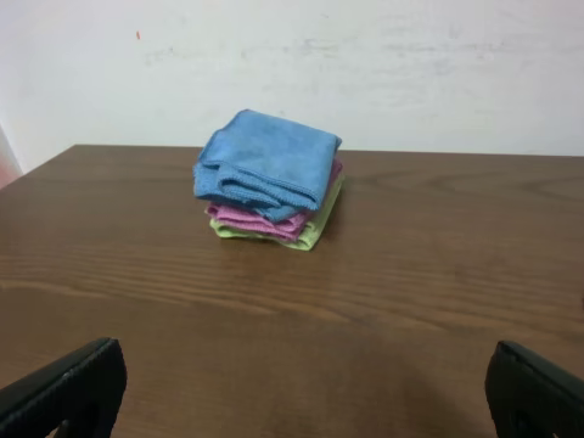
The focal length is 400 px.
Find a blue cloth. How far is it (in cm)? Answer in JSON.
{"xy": [263, 168], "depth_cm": 37.6}
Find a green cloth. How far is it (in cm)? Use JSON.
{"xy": [228, 231], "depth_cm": 42.6}
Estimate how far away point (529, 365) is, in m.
0.08
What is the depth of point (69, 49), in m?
0.68
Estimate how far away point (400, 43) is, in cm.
56.8
